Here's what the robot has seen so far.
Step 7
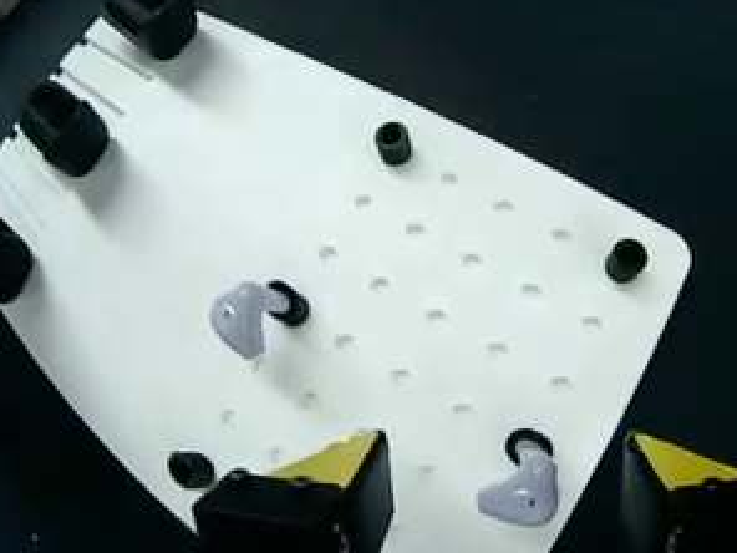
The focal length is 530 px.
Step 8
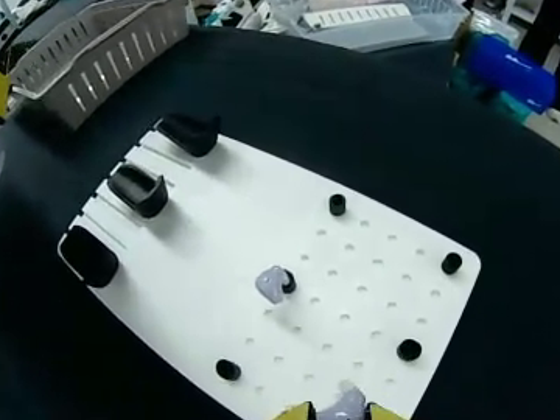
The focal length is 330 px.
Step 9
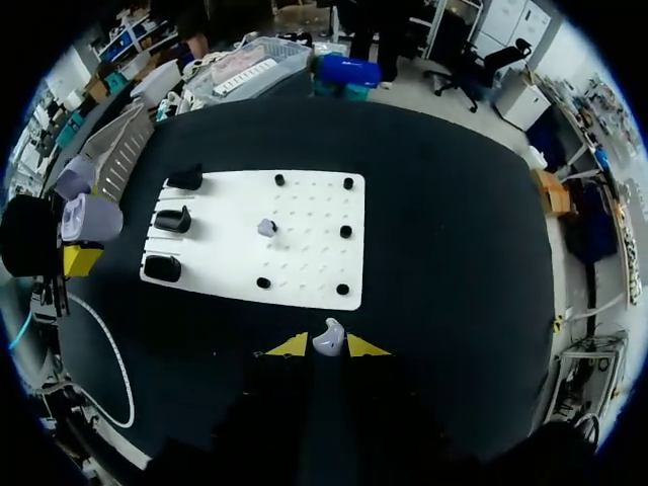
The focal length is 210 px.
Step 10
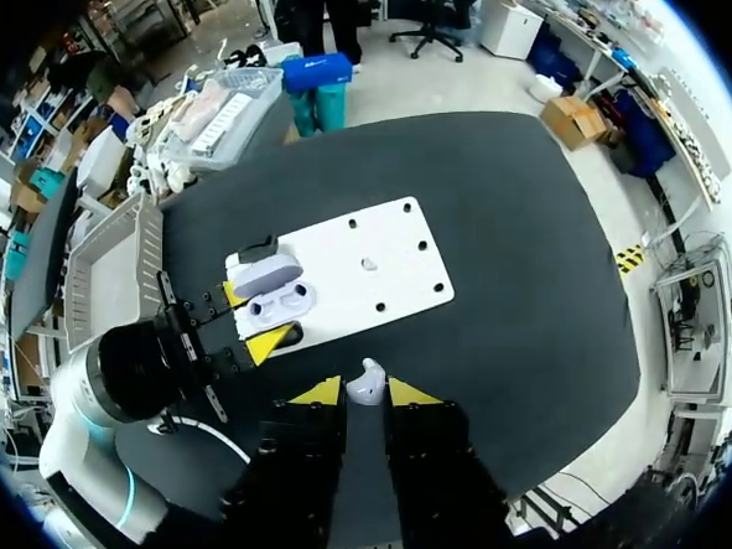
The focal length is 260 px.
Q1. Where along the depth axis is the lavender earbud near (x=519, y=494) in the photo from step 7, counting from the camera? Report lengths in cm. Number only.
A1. 10.3

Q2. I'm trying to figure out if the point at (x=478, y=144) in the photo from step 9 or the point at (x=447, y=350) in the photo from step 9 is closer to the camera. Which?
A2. point at (x=447, y=350) in the photo from step 9

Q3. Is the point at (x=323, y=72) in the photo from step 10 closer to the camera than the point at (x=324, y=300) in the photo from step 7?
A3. Nope.

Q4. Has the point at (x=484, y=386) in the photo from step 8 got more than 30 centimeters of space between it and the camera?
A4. Nope.

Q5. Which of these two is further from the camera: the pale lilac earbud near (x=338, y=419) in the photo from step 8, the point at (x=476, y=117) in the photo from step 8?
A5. point at (x=476, y=117) in the photo from step 8

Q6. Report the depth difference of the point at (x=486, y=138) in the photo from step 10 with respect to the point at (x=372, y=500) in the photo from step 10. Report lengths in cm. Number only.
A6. 13.6

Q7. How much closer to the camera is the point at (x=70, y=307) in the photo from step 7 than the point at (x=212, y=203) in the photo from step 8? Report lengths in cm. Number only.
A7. 5.0

